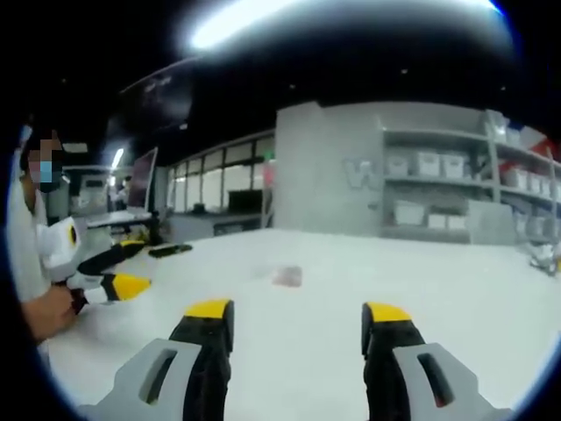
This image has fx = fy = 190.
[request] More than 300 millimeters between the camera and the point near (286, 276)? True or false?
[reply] True
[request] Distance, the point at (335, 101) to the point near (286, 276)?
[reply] Approx. 2992 millimeters
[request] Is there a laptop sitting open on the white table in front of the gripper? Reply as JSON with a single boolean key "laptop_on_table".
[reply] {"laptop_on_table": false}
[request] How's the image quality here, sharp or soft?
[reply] It's soft and blurry, with the white tabletop looking washed out.
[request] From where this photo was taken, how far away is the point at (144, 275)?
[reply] Approx. 326 millimeters
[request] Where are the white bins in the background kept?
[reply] The white bins are on the shelves behind the table, toward the right.
